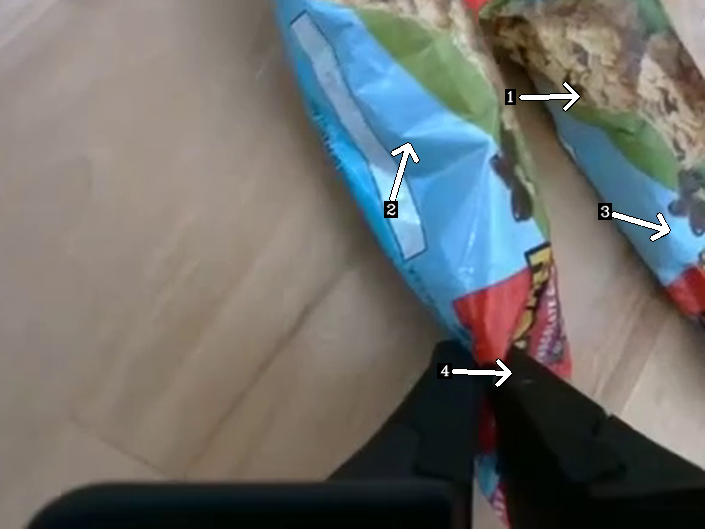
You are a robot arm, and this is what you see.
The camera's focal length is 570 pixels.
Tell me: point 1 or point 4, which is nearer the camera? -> point 4
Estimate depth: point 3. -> 115 mm
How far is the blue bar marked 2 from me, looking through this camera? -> 94 mm
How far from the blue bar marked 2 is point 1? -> 44 mm
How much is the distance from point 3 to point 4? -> 58 mm
